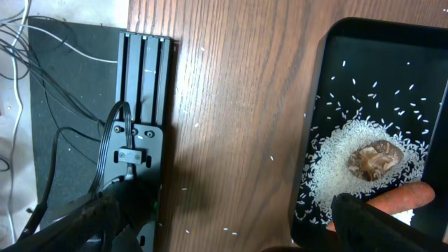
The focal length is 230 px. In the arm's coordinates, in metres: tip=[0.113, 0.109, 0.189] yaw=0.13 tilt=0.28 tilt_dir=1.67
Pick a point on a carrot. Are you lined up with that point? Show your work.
Carrot: at (413, 195)
Where the gripper would land: (224, 125)
Error right in the image: about 0.234 m
Error up in the image: about -0.081 m
Image right, in the arm's axes = (cos(yaw), sin(yaw)) = (cos(0.13), sin(0.13)) = (0.992, 0.130)
Image up, in the arm's axes = (-sin(yaw), cos(yaw)) = (-0.130, 0.992)
Move = error right * image right + error up * image up = 0.234 * (0.992, 0.130) + (-0.081) * (-0.130, 0.992) = (0.243, -0.050) m
Target = tip + move = (0.113, 0.109) + (0.243, -0.050) = (0.356, 0.059) m
Distance to move = sqrt(0.243^2 + (-0.050)^2) = 0.248 m
Lined up (within 0.02 m)? 0.248 >= 0.02, so no
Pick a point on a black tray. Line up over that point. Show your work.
Black tray: at (394, 53)
Where the gripper would land: (224, 125)
Error right in the image: about 0.205 m
Error up in the image: about 0.090 m
Image right, in the arm's axes = (cos(yaw), sin(yaw)) = (cos(0.13), sin(0.13)) = (0.992, 0.130)
Image up, in the arm's axes = (-sin(yaw), cos(yaw)) = (-0.130, 0.992)
Move = error right * image right + error up * image up = 0.205 * (0.992, 0.130) + 0.090 * (-0.130, 0.992) = (0.192, 0.116) m
Target = tip + move = (0.113, 0.109) + (0.192, 0.116) = (0.305, 0.225) m
Distance to move = sqrt(0.192^2 + 0.116^2) = 0.224 m
Already lined up (within 0.02 m)? 0.224 >= 0.02, so no
